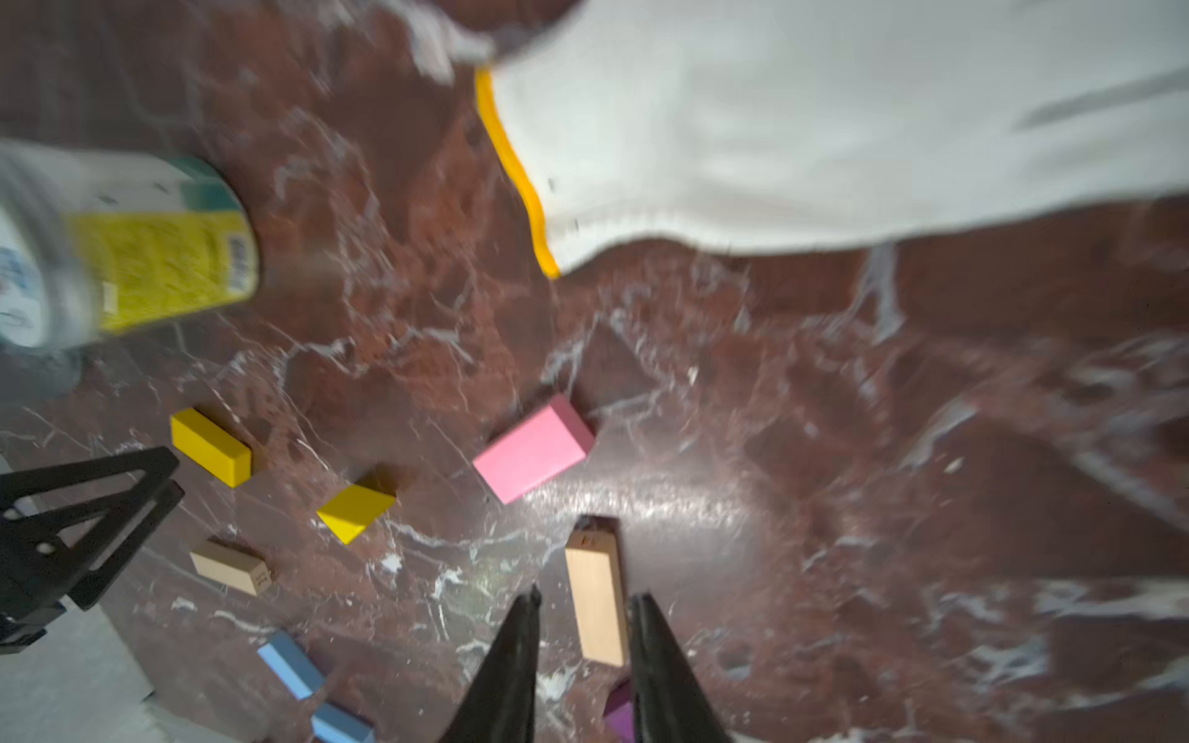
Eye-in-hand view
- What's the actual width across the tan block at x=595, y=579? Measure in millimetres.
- 28 mm
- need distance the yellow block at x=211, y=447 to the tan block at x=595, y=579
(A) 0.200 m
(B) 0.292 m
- (B) 0.292 m
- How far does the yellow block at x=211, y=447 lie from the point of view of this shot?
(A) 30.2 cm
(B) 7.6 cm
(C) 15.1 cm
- (A) 30.2 cm
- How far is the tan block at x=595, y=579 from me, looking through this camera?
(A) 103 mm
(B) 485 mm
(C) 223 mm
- (C) 223 mm
